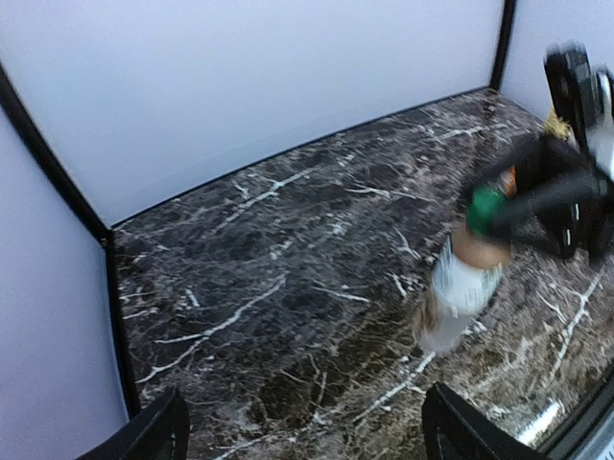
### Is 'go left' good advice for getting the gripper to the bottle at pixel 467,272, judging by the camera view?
No

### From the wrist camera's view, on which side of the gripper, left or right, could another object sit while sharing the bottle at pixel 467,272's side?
Right

